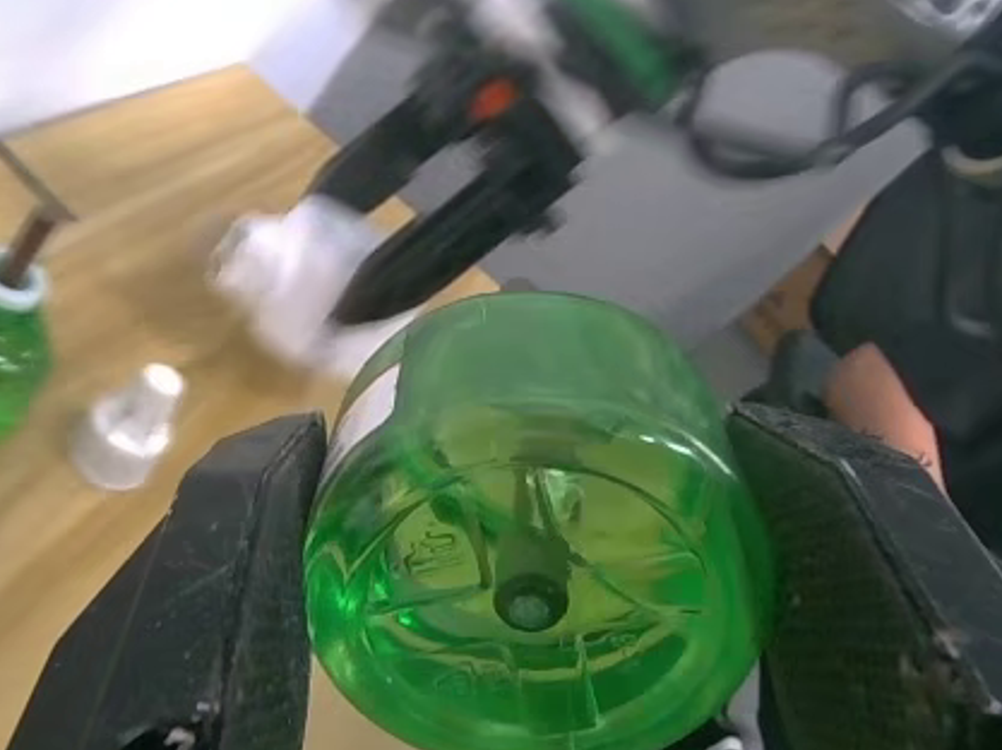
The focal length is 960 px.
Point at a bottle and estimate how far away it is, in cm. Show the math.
Location: (529, 534)
Endpoints: (305, 548), (759, 518)
Size in the image = sqrt((759 - 305)^2 + (548 - 518)^2) = 455 px
Actual size ≈ 4.1 cm
Distance from the camera = focal length * actual size / size in the image = 960 * 4.1 / 455 = 8.7 cm
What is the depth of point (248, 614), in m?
0.066
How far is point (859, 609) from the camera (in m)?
0.069
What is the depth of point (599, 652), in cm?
9.1
